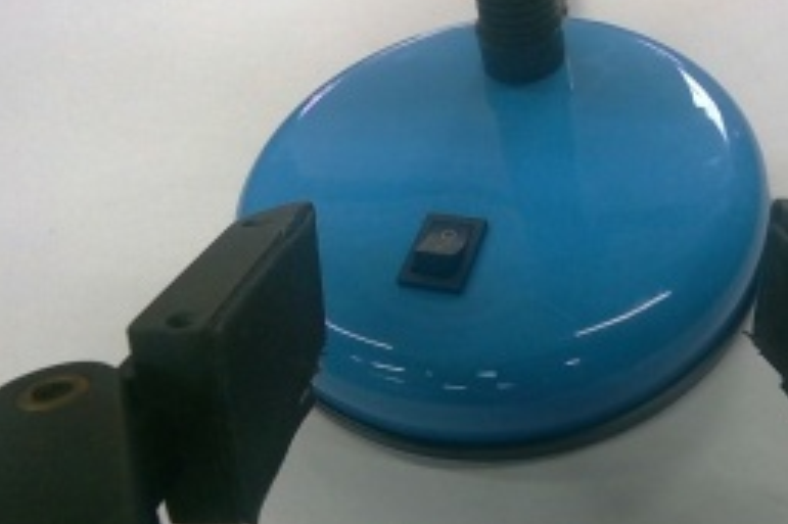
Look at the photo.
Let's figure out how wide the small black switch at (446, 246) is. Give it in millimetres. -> About 13 mm.
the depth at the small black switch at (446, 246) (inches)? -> About 5.9 in.
